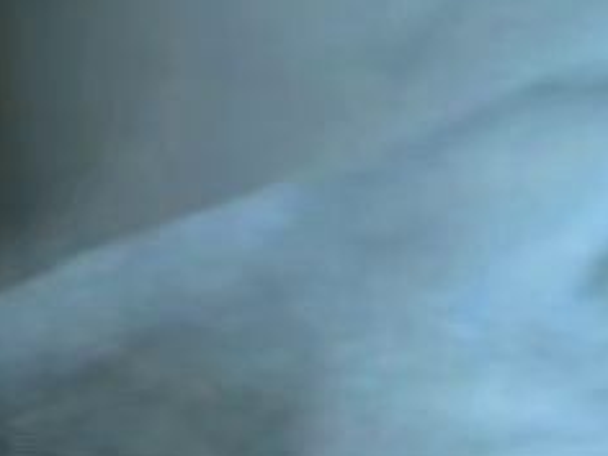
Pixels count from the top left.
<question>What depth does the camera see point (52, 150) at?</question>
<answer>roughly 119 millimeters</answer>
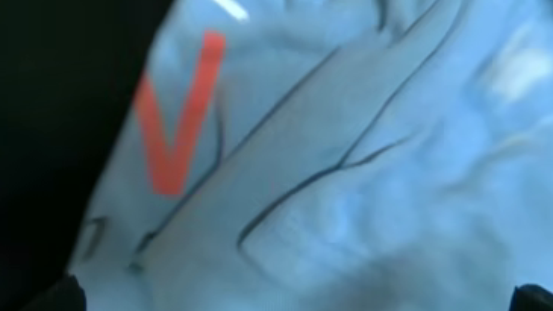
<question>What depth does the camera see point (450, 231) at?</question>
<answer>roughly 139 millimeters</answer>
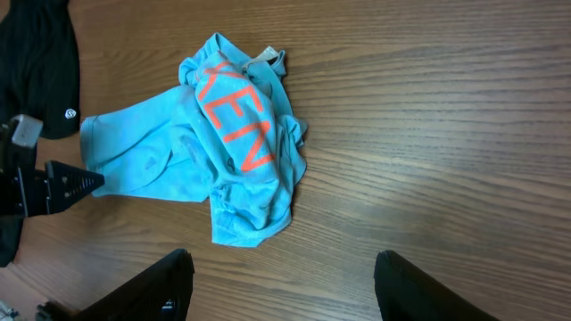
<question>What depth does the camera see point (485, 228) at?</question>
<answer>roughly 271 millimeters</answer>
